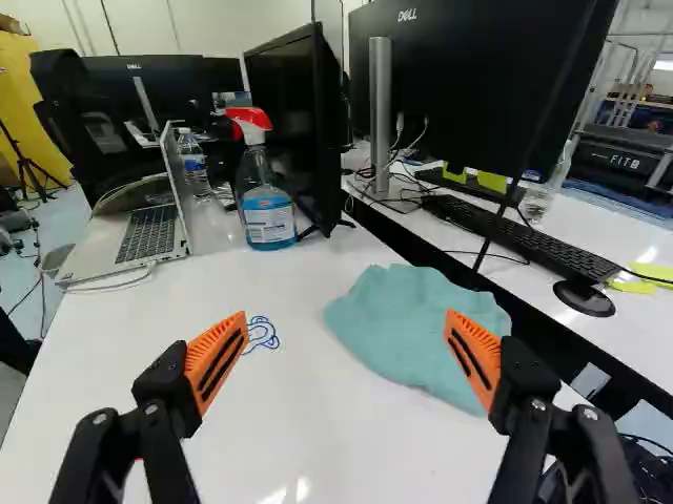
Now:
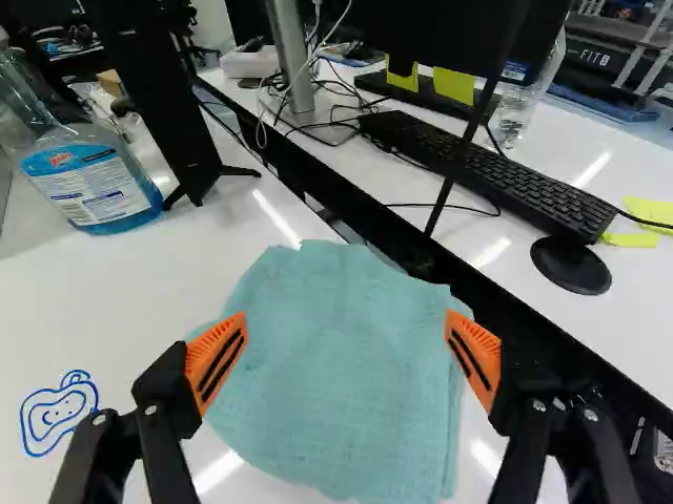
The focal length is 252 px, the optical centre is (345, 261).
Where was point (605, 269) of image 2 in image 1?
[610, 302]
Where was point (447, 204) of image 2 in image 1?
[488, 253]
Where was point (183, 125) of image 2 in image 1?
[333, 192]
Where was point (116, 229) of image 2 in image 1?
[270, 247]
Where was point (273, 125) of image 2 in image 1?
[360, 198]
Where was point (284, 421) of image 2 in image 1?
[393, 348]
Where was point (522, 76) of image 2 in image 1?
[537, 177]
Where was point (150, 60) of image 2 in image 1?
[331, 160]
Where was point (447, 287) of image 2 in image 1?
[491, 294]
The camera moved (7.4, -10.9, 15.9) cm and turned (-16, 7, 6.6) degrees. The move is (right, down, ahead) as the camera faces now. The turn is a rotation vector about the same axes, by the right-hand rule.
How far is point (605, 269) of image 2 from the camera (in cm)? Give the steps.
Same point in image 1: (610, 302)
Lens distortion: too large to triangulate
Depth ≈ 29.7 cm
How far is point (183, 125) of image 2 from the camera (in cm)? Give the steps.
Same point in image 1: (333, 192)
Lens distortion: small
Without the rotation = (333, 192) rotated by (16, -7, -6.6) degrees = (285, 110)
Parallax in x = 285 - 183 = 102 px
Pixels from centre = 285 - 345 = -60 px
Depth = (focal length * move right - pixels from centre * move ahead) / parallax = (252 * 7.4 - (-60) * 15.9) / 102 = (1864.8 - (-954)) / 102 = 2818.8 / 102 = 27.6 cm
